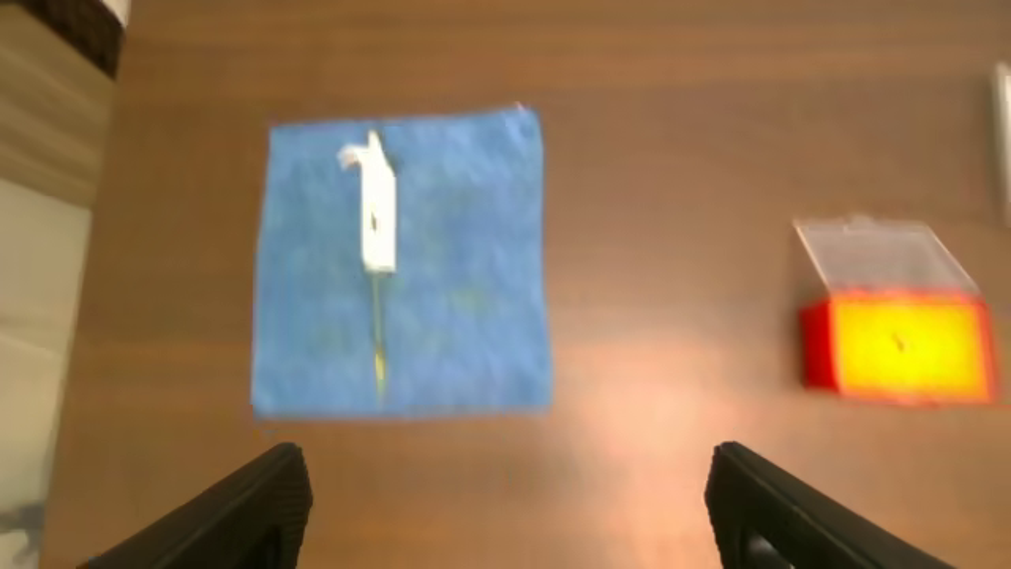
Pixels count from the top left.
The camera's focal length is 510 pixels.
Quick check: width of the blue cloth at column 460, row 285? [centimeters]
29.6 centimeters

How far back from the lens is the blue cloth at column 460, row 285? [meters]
0.514 meters

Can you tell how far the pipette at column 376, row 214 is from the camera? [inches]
20.1 inches

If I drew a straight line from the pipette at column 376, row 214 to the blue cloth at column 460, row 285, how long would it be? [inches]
4.3 inches

